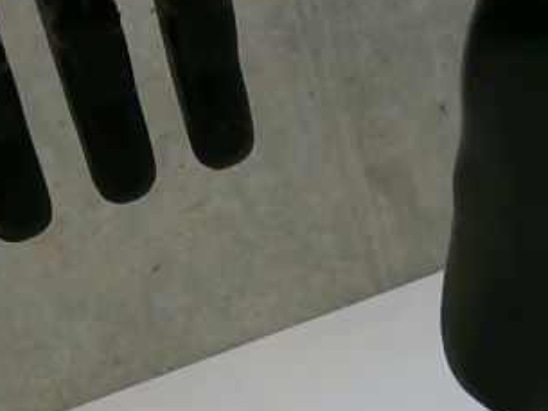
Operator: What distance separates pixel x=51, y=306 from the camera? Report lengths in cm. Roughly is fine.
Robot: 63 cm
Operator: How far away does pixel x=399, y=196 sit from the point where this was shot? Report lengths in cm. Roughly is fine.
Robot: 71 cm
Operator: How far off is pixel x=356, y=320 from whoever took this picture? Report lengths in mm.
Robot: 650 mm
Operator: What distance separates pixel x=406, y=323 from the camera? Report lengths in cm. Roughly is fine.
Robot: 60 cm
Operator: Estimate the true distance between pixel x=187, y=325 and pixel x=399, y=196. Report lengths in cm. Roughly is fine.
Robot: 24 cm
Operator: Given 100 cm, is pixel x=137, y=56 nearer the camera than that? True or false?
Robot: True
